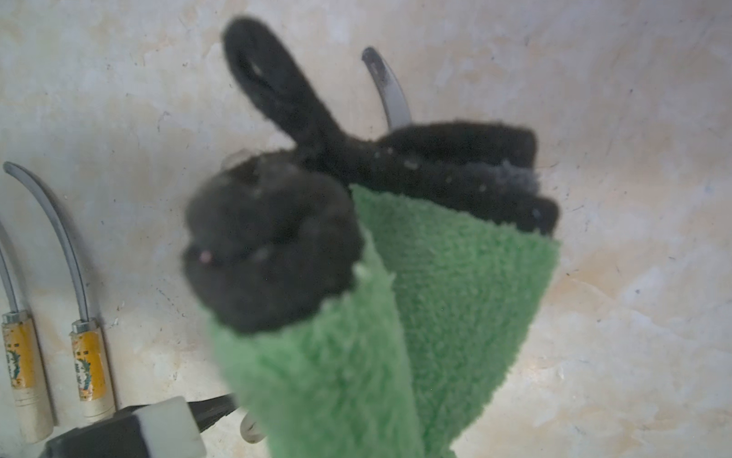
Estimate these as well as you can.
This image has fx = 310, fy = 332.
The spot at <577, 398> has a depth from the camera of 18.2 cm.
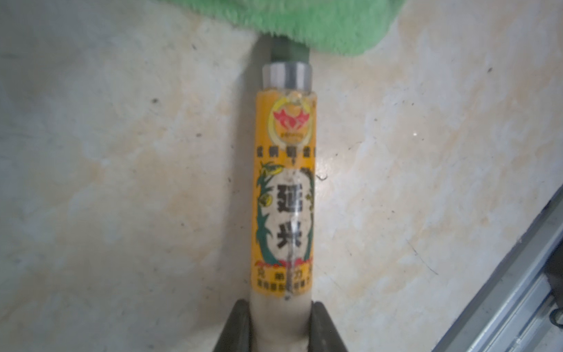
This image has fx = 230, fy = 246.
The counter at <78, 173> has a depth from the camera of 6.7 cm.
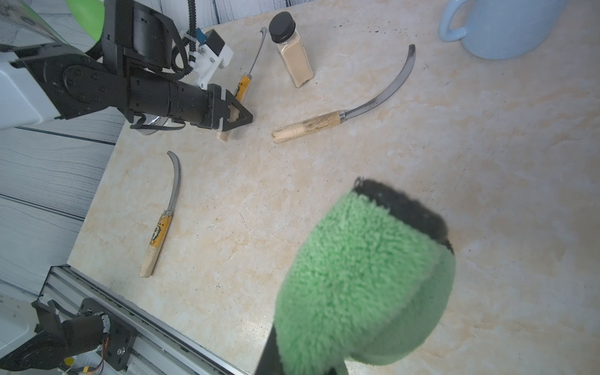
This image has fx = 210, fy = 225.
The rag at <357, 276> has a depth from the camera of 5.7 cm.
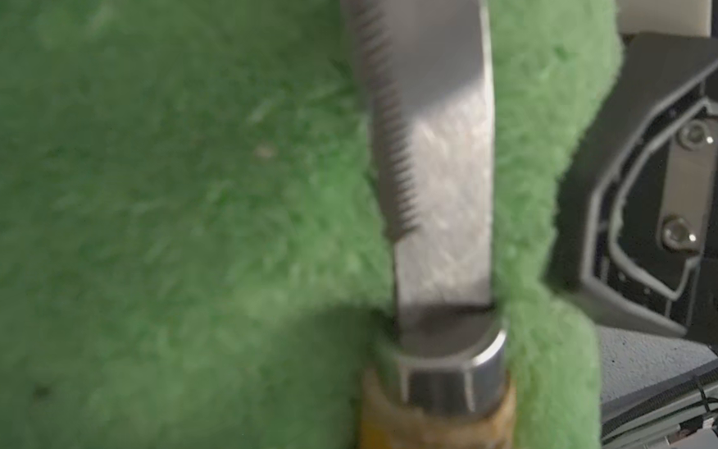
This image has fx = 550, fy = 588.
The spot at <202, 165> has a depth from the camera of 5.3 cm.
